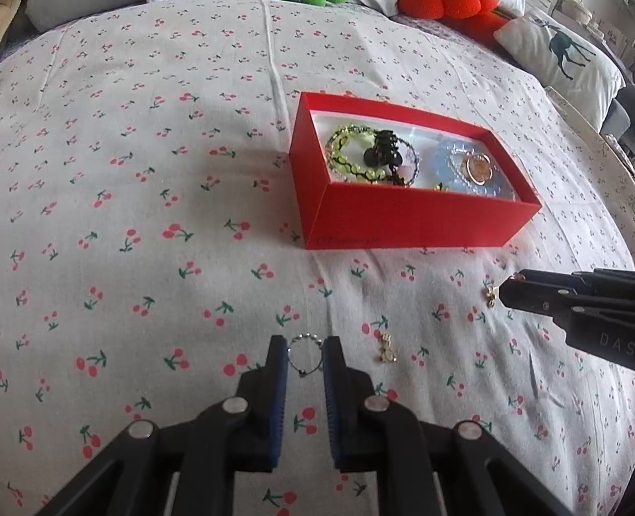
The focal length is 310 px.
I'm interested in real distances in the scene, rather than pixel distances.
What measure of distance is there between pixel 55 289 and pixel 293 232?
0.496ft

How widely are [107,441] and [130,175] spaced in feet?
0.550

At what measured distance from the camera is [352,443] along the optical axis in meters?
0.065

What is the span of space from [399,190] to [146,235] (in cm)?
14.3

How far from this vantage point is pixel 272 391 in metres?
0.083

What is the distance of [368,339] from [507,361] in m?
0.105

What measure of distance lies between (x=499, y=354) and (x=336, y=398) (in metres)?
0.156

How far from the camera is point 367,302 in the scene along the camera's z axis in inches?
6.89

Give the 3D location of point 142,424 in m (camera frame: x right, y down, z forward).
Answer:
(-0.045, 0.043, 0.062)

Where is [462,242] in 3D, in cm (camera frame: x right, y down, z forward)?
(10.9, -1.2, 21.4)

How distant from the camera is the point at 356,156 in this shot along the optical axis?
0.185 meters

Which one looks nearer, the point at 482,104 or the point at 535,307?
the point at 535,307

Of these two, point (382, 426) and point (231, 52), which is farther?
point (231, 52)

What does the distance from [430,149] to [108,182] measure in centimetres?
23.4

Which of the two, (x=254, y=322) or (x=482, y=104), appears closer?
(x=254, y=322)

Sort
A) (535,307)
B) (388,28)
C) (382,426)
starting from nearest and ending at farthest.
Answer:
(382,426) < (535,307) < (388,28)

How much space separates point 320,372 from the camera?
0.148 meters

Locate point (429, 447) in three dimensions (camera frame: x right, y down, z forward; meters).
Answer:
(0.029, 0.047, 0.063)

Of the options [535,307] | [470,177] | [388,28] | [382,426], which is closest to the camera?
[382,426]

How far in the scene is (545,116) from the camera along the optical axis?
43.5cm

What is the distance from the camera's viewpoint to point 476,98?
39.0 centimetres

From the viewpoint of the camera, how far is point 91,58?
23.7 centimetres

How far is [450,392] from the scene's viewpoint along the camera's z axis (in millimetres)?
156
